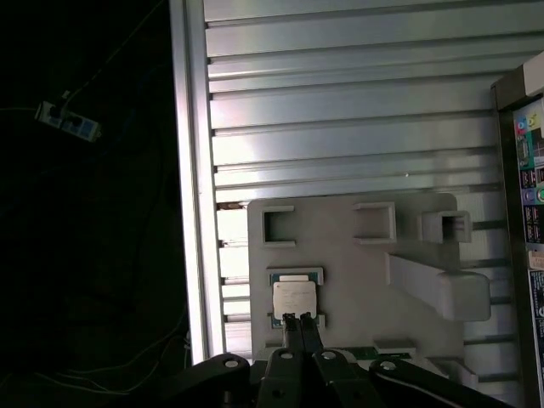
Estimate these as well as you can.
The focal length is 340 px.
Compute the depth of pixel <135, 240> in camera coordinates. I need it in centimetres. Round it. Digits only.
118
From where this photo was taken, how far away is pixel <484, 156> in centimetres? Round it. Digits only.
35
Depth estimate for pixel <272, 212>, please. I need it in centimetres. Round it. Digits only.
32
